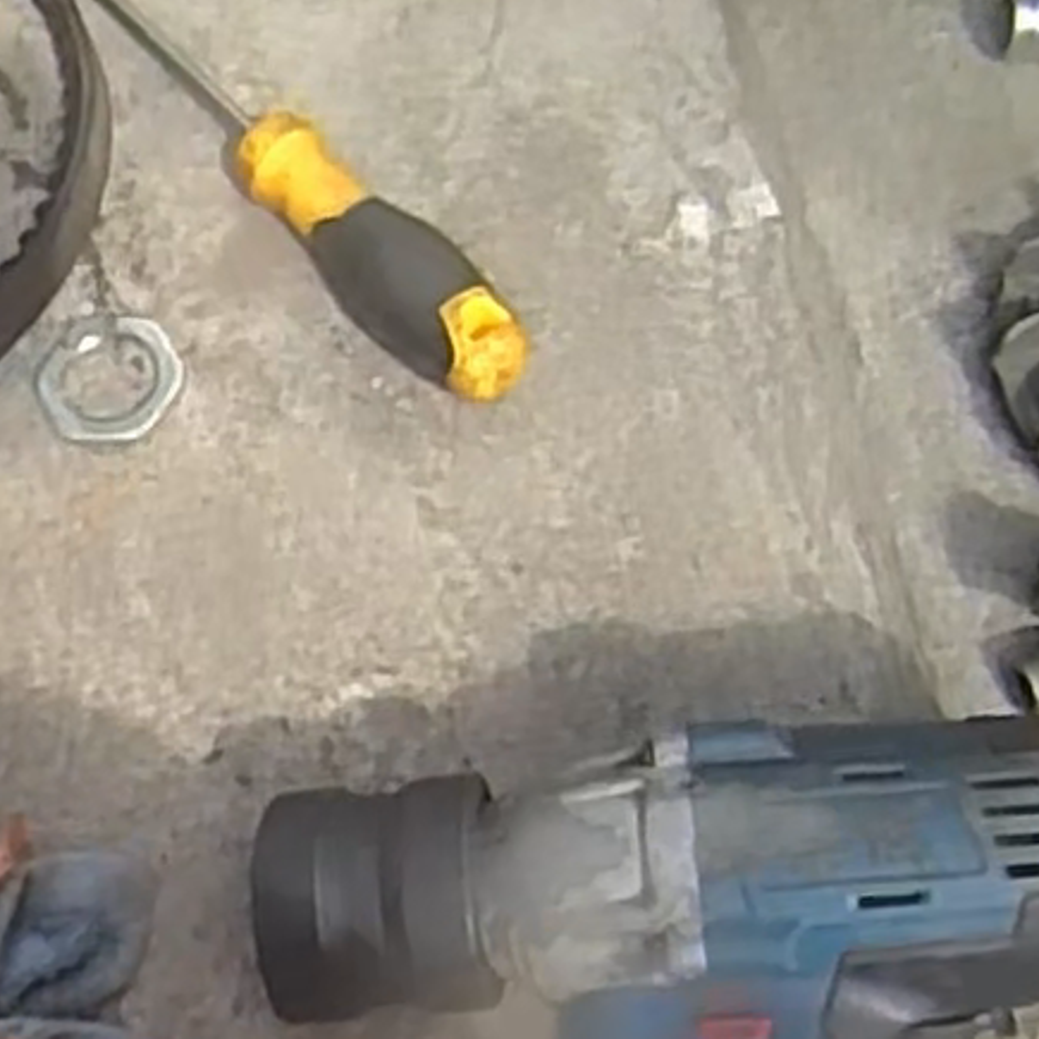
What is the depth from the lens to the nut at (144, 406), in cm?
46.7
